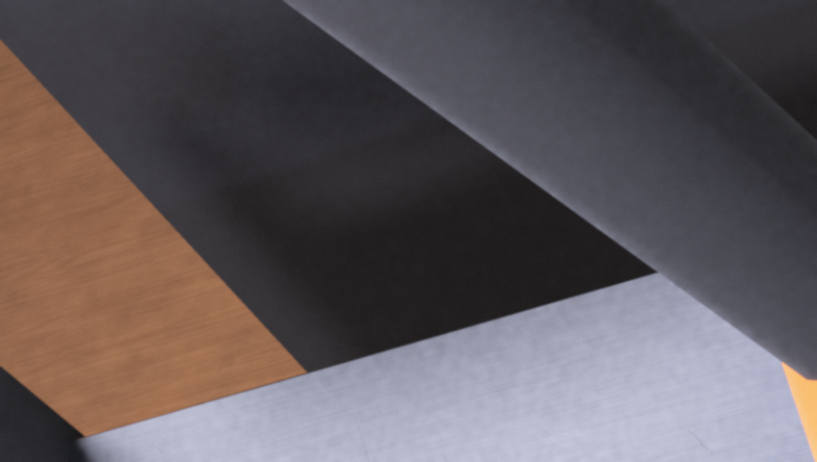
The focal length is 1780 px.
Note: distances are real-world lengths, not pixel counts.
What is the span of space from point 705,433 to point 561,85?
1.319 feet

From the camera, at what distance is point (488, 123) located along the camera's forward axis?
1.445 feet

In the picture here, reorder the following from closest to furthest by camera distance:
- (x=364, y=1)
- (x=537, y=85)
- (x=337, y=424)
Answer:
1. (x=364, y=1)
2. (x=537, y=85)
3. (x=337, y=424)

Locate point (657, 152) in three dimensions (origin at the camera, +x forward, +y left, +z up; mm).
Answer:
(458, -64, 20)

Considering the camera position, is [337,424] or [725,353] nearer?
[725,353]

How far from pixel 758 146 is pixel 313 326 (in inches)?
33.95

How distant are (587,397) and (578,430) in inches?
0.67

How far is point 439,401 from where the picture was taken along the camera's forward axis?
86.4 cm

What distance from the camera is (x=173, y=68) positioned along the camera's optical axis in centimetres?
108.0

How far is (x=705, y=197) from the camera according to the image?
0.476 meters

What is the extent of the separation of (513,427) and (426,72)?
441mm

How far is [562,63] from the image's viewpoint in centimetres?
42.6

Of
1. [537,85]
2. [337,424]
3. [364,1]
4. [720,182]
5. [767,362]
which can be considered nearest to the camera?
[364,1]

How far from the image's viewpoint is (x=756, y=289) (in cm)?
51.2

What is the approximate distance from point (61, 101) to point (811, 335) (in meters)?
0.662

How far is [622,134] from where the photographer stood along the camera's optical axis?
0.449 metres

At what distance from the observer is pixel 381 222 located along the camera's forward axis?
4.017 ft

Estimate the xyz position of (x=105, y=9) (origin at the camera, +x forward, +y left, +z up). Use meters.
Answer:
(1.034, 0.176, 0.129)

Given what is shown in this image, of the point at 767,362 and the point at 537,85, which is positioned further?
the point at 767,362

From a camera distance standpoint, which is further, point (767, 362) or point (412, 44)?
point (767, 362)

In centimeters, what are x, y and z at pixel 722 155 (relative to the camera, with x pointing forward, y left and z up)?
(47.2, -8.3, 2.0)

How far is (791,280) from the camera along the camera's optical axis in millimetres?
513

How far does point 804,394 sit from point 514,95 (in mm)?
204
